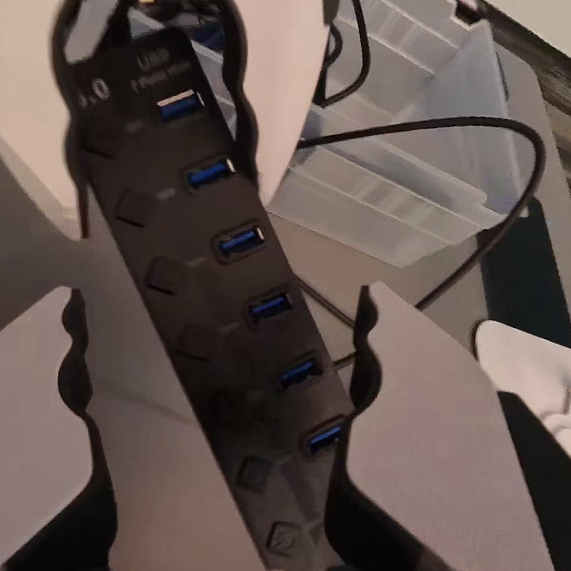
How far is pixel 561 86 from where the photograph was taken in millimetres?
3120

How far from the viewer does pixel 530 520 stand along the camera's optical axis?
7.0 cm

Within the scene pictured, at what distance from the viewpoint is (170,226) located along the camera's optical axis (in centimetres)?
14.3

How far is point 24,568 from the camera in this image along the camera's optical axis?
2.25 inches

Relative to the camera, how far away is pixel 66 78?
116 millimetres

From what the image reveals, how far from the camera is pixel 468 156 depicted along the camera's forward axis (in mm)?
395

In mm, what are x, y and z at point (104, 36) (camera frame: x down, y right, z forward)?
(-98, -73, 191)

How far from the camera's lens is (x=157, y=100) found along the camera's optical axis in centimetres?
14.5

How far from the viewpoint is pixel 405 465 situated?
3.03 inches

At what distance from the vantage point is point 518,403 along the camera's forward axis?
9.2cm
